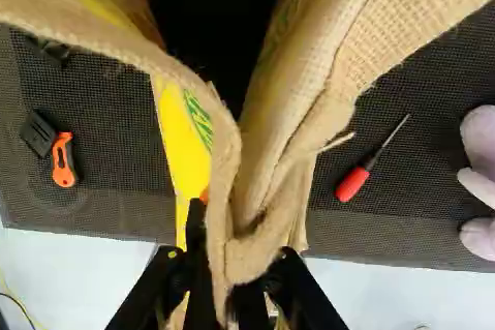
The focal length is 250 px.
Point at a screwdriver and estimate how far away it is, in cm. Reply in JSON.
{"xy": [350, 185], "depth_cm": 40.4}
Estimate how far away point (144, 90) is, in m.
0.387
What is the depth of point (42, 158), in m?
0.440
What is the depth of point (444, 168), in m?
0.411
